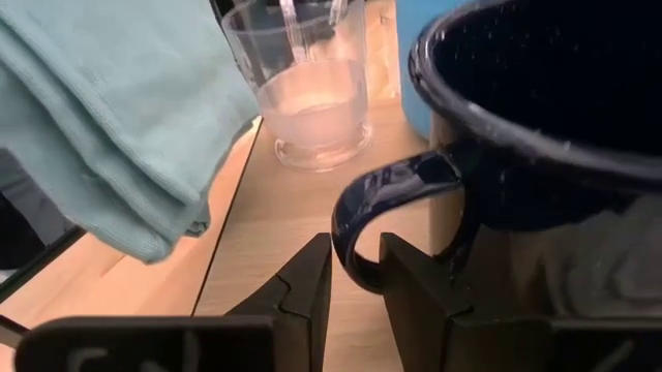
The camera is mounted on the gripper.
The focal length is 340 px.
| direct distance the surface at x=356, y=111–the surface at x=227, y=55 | 7.7 cm |
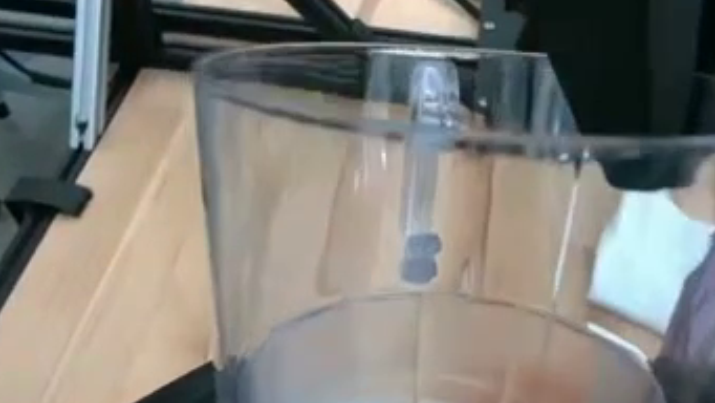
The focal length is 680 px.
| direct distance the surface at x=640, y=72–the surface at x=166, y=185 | 49.1 cm |
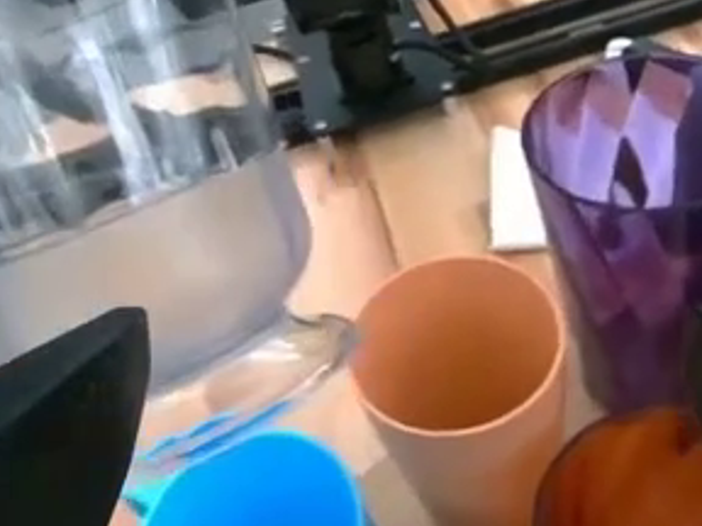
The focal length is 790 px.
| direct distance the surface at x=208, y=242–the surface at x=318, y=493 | 22.1 cm |
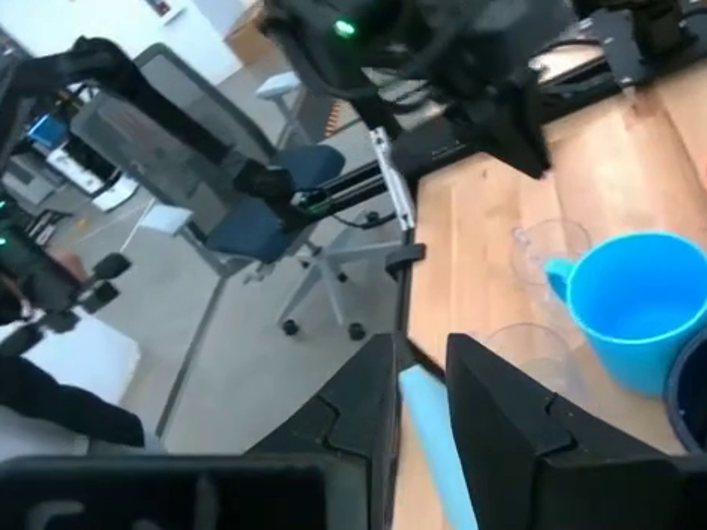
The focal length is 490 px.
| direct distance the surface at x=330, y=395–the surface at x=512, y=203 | 57.5 cm |
